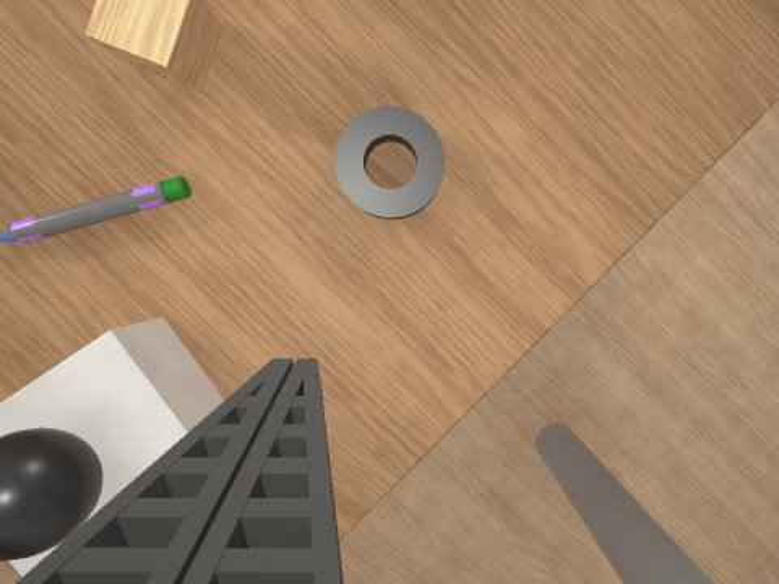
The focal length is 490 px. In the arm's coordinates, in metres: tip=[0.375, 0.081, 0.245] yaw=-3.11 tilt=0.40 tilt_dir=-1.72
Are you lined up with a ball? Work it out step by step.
Ball: at (21, 493)
Going straight down, the gripper lands at: (373, 293)
Gap right in the picture: about -0.139 m
Gap up in the picture: about -0.075 m
Picture right, in the arm's axes = (cos(yaw), sin(yaw)) = (cos(-3.11), sin(-3.11)) = (-1.000, -0.032)
Picture up, in the arm's axes = (-sin(yaw), cos(yaw)) = (0.032, -1.000)
Move = gap right * picture right + gap up * picture up = -0.139 * (-1.000, -0.032) + (-0.075) * (0.032, -1.000) = (0.137, 0.079) m
New position = tip + move = (0.375, 0.081) + (0.137, 0.079) = (0.512, 0.160) m
Length of the move = sqrt(0.137^2 + 0.079^2) = 0.158 m
Lined up (within 0.02 m)? 0.158 >= 0.02, so no
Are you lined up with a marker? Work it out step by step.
Marker: at (96, 211)
Going straight down, the gripper lands at: (373, 293)
Gap right in the picture: about -0.159 m
Gap up in the picture: about 0.051 m
Picture right, in the arm's axes = (cos(yaw), sin(yaw)) = (cos(-3.11), sin(-3.11)) = (-1.000, -0.032)
Picture up, in the arm's axes = (-sin(yaw), cos(yaw)) = (0.032, -1.000)
Move = gap right * picture right + gap up * picture up = -0.159 * (-1.000, -0.032) + 0.051 * (0.032, -1.000) = (0.161, -0.046) m
New position = tip + move = (0.375, 0.081) + (0.161, -0.046) = (0.536, 0.035) m
Length of the move = sqrt(0.161^2 + (-0.046)^2) = 0.167 m
Lined up (within 0.02 m)? 0.167 >= 0.02, so no
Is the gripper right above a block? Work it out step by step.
Block: at (159, 36)
Going straight down, the gripper lands at: (373, 293)
Gap right in the picture: about -0.106 m
Gap up in the picture: about 0.138 m
Picture right, in the arm's axes = (cos(yaw), sin(yaw)) = (cos(-3.11), sin(-3.11)) = (-1.000, -0.032)
Picture up, in the arm's axes = (-sin(yaw), cos(yaw)) = (0.032, -1.000)
Move = gap right * picture right + gap up * picture up = -0.106 * (-1.000, -0.032) + 0.138 * (0.032, -1.000) = (0.110, -0.135) m
New position = tip + move = (0.375, 0.081) + (0.110, -0.135) = (0.485, -0.054) m
Length of the move = sqrt(0.110^2 + (-0.135)^2) = 0.174 m
Lined up (within 0.02 m)? 0.174 >= 0.02, so no
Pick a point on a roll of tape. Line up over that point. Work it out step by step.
Roll of tape: at (387, 132)
Going straight down, the gripper lands at: (373, 293)
Gap right in the picture: about 0.010 m
Gap up in the picture: about 0.098 m
Picture right, in the arm's axes = (cos(yaw), sin(yaw)) = (cos(-3.11), sin(-3.11)) = (-1.000, -0.032)
Picture up, in the arm's axes = (-sin(yaw), cos(yaw)) = (0.032, -1.000)
Move = gap right * picture right + gap up * picture up = 0.010 * (-1.000, -0.032) + 0.098 * (0.032, -1.000) = (-0.007, -0.098) m
New position = tip + move = (0.375, 0.081) + (-0.007, -0.098) = (0.368, -0.017) m
Length of the move = sqrt((-0.007)^2 + (-0.098)^2) = 0.098 m
Lined up before moving (within 0.02 m)? 0.098 >= 0.02, so no
